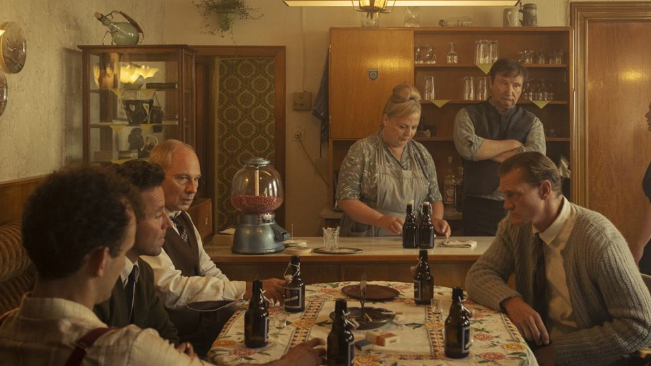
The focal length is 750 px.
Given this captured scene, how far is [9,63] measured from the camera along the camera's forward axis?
394 centimetres

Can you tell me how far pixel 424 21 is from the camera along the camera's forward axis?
252 inches

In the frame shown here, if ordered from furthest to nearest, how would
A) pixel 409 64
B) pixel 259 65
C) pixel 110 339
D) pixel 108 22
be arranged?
1. pixel 259 65
2. pixel 409 64
3. pixel 108 22
4. pixel 110 339

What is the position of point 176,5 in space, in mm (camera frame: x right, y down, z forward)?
(-1296, -1551, 6608)

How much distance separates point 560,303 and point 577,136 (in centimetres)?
407

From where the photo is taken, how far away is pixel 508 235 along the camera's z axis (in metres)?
2.88

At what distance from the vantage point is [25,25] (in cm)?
417

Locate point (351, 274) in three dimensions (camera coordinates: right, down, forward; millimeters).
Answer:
(126, 445, 3668)

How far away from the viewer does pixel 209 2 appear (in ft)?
21.5

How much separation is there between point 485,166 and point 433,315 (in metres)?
2.73

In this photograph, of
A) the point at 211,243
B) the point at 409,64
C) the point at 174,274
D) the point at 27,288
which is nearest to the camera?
the point at 174,274

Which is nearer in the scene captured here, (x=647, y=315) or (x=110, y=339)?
(x=110, y=339)

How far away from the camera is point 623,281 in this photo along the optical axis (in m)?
2.39

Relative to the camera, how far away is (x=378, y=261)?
360cm

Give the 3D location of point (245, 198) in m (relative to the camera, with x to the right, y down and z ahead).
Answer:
(-0.38, 0.07, 3.59)

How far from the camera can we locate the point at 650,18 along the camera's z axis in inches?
249

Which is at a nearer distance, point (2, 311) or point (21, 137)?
point (2, 311)

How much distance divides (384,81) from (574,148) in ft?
5.71

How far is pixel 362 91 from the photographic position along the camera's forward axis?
19.9ft

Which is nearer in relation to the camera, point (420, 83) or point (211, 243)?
point (211, 243)

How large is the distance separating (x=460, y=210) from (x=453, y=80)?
1.14m

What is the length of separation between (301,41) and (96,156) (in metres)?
2.30

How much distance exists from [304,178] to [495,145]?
2.17 meters
